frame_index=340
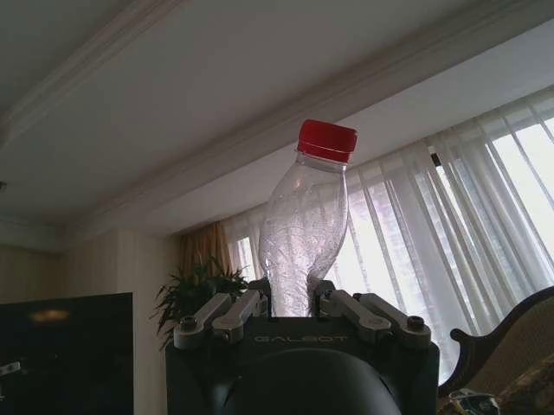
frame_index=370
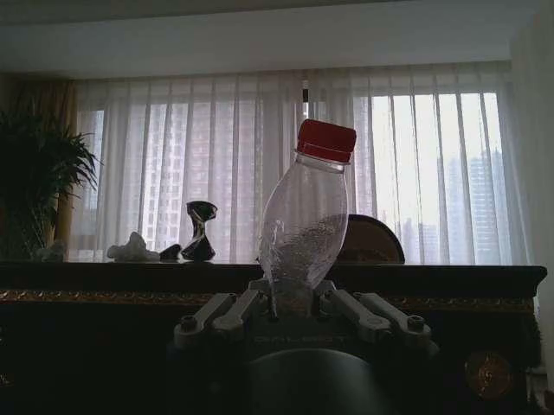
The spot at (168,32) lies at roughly 2.16 meters from the camera.
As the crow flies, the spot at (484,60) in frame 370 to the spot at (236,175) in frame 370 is 2.03 meters.
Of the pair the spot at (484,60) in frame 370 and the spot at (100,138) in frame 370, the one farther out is the spot at (100,138) in frame 370.
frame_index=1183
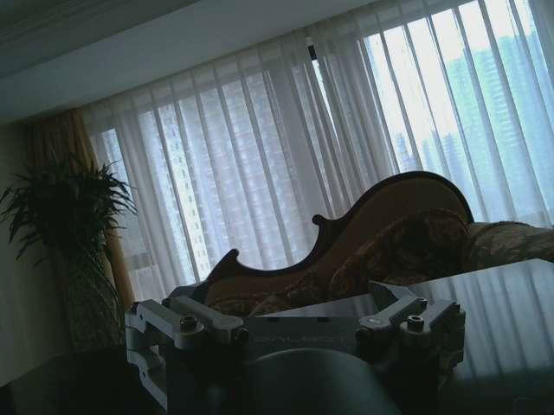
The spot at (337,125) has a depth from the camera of 2.55 meters.
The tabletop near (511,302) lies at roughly 0.50 meters from the camera.
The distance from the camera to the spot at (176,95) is 2.75 meters.
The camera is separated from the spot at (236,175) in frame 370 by 2.73 meters.
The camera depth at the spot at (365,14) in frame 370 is 1.98 meters.
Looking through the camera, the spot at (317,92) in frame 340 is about 2.11 meters away.
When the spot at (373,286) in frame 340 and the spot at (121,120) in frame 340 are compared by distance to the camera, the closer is the spot at (121,120) in frame 340.
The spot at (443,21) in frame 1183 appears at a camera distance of 2.42 meters.
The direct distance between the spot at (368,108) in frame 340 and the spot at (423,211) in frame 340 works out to 0.98 meters.
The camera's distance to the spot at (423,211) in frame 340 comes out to 2.49 meters.
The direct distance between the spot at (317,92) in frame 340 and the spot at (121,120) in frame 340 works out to 1.20 meters.
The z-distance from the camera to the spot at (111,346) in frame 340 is 2.29 meters.
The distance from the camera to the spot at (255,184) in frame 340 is 2.63 meters.
